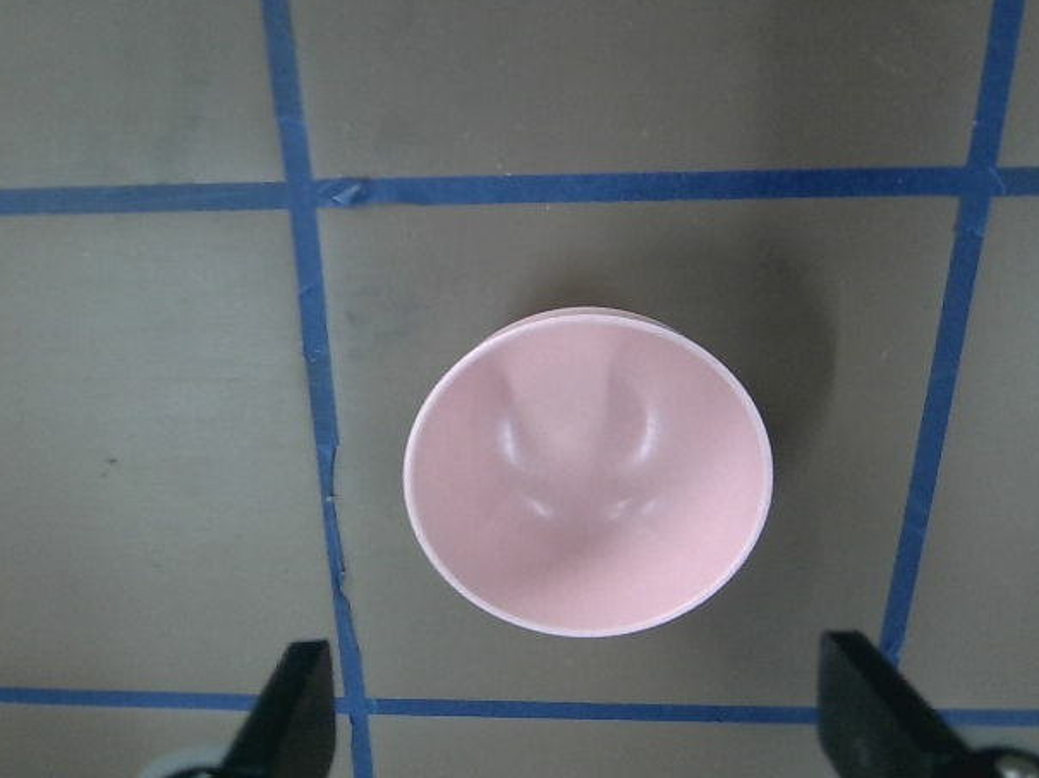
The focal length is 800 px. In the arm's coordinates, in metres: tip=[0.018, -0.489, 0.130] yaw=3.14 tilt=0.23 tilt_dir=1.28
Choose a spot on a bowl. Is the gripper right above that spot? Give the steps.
Bowl: at (589, 474)
Going straight down, the gripper lands at: (570, 404)
Offset right in the picture: about 0.008 m
Offset up in the picture: about -0.030 m
Picture right, in the arm's axes = (cos(yaw), sin(yaw)) = (cos(3.14), sin(3.14)) = (-1.000, 0.002)
Picture up, in the arm's axes = (-sin(yaw), cos(yaw)) = (-0.002, -1.000)
Move = offset right * picture right + offset up * picture up = 0.008 * (-1.000, 0.002) + (-0.030) * (-0.002, -1.000) = (-0.008, 0.030) m
Goal = tip + move = (0.018, -0.489) + (-0.008, 0.030) = (0.010, -0.459) m
Distance to move = sqrt((-0.008)^2 + 0.030^2) = 0.031 m
Lined up (within 0.02 m)? 0.031 >= 0.02, so no
